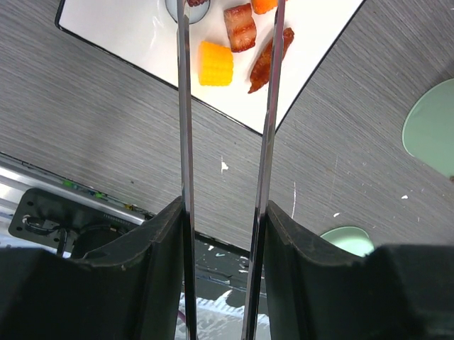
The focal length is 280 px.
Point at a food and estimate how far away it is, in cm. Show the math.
Position in the image: (242, 30)
Endpoints: (227, 31), (254, 25)
Apparent span = √((254 − 227)² + (31 − 25)²) = 28 px
Physical span ≈ 2.4 cm
Depth = focal length × physical span / apparent span = 280 × 2.4 / 28 = 24.0 cm
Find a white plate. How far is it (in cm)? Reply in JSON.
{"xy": [136, 30], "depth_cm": 22.5}
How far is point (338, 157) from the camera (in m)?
0.348
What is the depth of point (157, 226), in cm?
9.9
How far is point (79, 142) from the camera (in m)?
0.283
